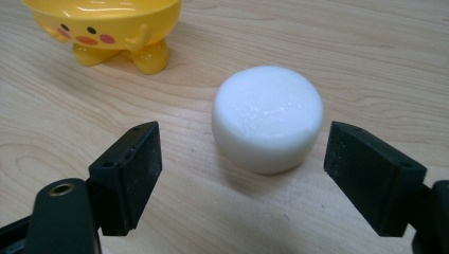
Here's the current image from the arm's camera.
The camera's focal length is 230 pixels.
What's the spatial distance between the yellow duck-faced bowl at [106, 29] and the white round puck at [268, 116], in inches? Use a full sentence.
The distance of the yellow duck-faced bowl at [106, 29] from the white round puck at [268, 116] is about 4.9 in.
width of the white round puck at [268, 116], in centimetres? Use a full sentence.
Side to side, the width of the white round puck at [268, 116] is about 6.0 cm.
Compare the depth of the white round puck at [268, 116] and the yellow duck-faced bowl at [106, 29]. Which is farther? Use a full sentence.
Comparing the yellow duck-faced bowl at [106, 29] and the white round puck at [268, 116], the more distant object is the yellow duck-faced bowl.
